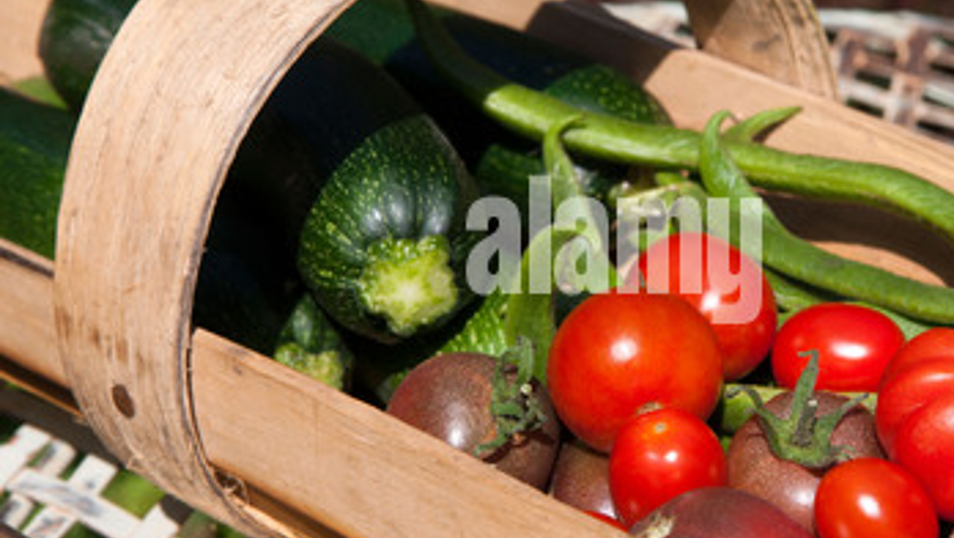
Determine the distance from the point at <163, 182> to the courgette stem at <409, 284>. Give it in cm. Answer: 9.6 centimeters
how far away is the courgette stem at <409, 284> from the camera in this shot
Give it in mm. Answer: 605 millimeters
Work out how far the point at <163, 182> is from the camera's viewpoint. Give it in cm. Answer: 53.4 centimeters
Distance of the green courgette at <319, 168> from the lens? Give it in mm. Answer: 617 millimeters
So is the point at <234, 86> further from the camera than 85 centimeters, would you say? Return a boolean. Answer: False
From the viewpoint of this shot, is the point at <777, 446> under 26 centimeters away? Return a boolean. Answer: False
